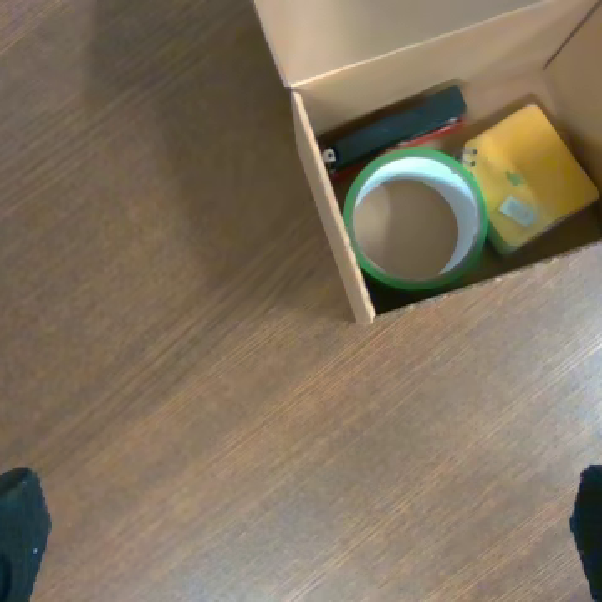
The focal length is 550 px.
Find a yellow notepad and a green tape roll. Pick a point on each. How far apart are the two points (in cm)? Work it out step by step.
Yellow notepad: at (537, 186), depth: about 36.2 cm
Green tape roll: at (422, 166), depth: about 35.1 cm
Offset across the image: about 8.0 cm
Depth offset = 36.2 - 35.1 = 1.1 cm
Straight-line distance = sqrt(offset across the image^2 + depth offset^2) = sqrt(8.0^2 + 1.1^2) = 8.1 cm
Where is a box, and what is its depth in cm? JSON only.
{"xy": [362, 51], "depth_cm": 29.5}
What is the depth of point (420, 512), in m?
0.379
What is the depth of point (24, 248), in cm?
39.1
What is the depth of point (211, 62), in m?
0.396
